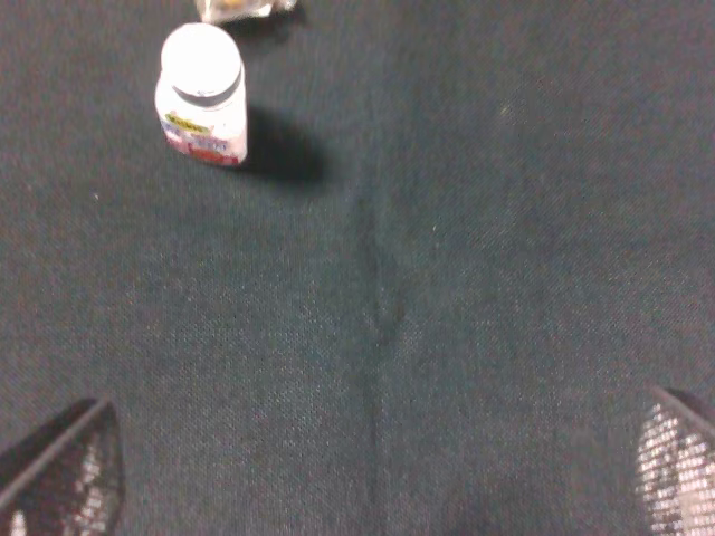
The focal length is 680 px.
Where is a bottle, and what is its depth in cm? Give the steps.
Location: (199, 99)
Opposite edges: (155, 94), (245, 94)
Span in pixels = 245 - 155 = 90 px
Actual span ≈ 4.0 cm
Distance from the camera = focal length * actual span / span in pixels = 680 * 4.0 / 90 = 30.2 cm
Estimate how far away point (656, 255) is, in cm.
39.4
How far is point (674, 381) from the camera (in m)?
0.384
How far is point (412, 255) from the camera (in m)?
0.367
